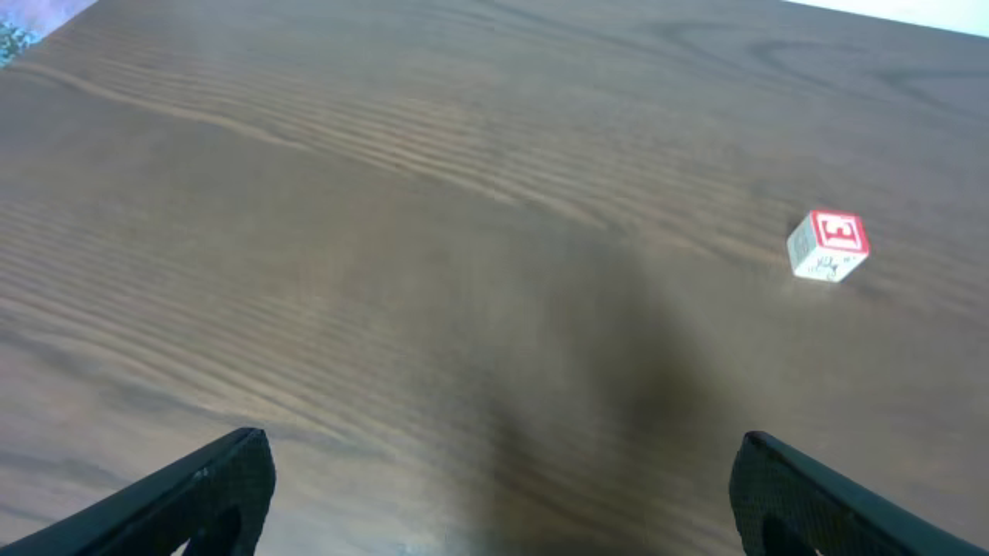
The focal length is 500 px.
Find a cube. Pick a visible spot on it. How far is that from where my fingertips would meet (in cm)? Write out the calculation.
Where the fingertips would meet: at (492, 456), depth ≈ 9.5 cm
Cube: at (829, 241), depth ≈ 29.6 cm
Forward = object depth - fingertip depth = 29.6 - 9.5 = 20.1 cm
Right of the fingertips ≈ 19.8 cm
Down from the fingertips ≈ -5.6 cm
Distance = √(forward² + right² + down²) = √(20.1² + 19.8² + (-5.6)²) = 28.8 cm
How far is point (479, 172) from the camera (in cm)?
36.0
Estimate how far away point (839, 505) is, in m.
0.066
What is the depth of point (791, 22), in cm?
47.5
